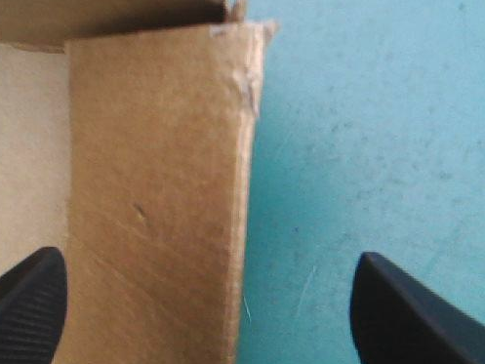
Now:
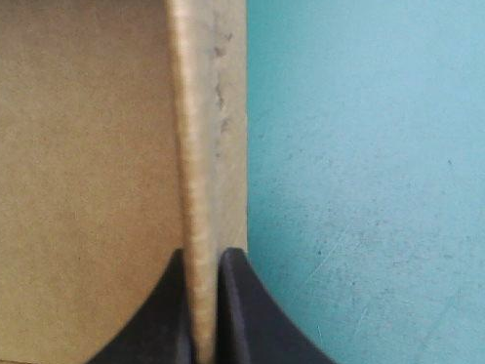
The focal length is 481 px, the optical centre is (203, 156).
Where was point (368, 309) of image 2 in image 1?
[318, 267]
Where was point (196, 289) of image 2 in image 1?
moved
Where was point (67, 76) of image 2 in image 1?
out of view
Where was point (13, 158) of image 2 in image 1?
out of view
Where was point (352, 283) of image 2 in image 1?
[294, 229]
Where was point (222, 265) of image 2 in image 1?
on the gripper
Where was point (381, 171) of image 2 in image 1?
[341, 36]
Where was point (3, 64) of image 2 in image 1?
out of view
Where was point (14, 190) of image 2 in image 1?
out of view
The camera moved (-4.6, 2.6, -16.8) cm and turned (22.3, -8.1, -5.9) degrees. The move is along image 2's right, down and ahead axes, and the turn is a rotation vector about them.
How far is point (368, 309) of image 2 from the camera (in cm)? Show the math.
In image 1: (318, 267)
Lens distortion: small
With the camera's turn undone = (318, 267) rotated by (-22.3, 8.1, 5.9) degrees = (399, 529)
Shift in y = 529 - 309 = 220 px
Pixels from centre = 529 - 156 = 373 px
Depth = (focal length × move down - pixels from centre × move ahead) / shift = (481 × 2.6 - 373 × (-16.8)) / 220 = (1250.6 - (-6266.4)) / 220 = 7517 / 220 = 34.2 cm
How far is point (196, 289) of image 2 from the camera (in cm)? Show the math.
In image 1: it moved, so can't triangulate
Estimated depth ≈ 9.4 cm
